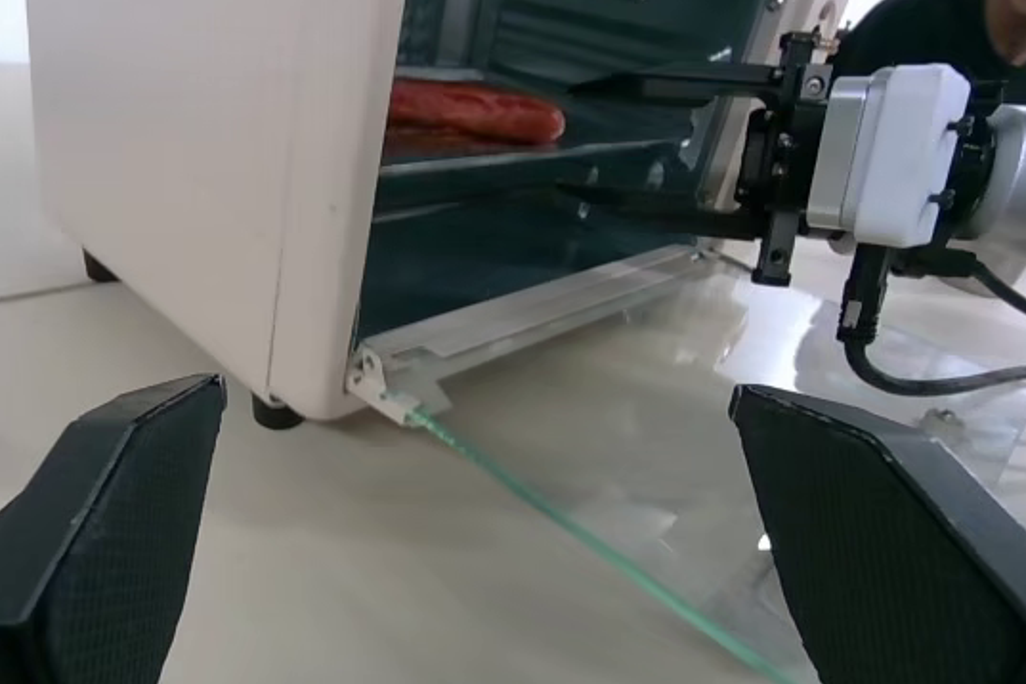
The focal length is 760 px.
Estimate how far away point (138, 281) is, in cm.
29.1
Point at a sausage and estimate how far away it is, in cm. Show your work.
Pixel: (486, 111)
Endpoints: (474, 134), (482, 85)
Apparent span = √((482 - 474)² + (134 - 85)²) = 50 px
Actual span ≈ 2.3 cm
Distance from the camera = focal length · actual span / apparent span = 760 · 2.3 / 50 = 35.0 cm
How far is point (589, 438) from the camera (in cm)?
29.6
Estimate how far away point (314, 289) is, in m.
0.219
